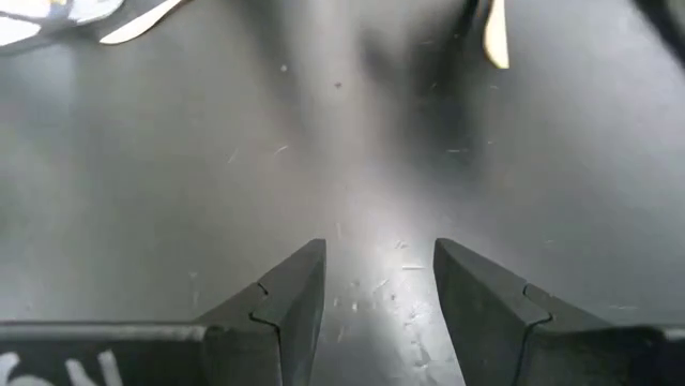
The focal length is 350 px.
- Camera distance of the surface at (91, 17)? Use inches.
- Approx. 11.4 inches.
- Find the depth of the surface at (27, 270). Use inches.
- Approx. 8.2 inches.
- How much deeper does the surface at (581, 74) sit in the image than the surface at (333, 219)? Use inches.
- Approx. 2.0 inches.
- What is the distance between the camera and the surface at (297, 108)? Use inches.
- Approx. 10.0 inches.
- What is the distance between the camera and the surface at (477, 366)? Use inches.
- Approx. 3.0 inches.
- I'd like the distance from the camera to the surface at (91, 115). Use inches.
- Approx. 10.0 inches.
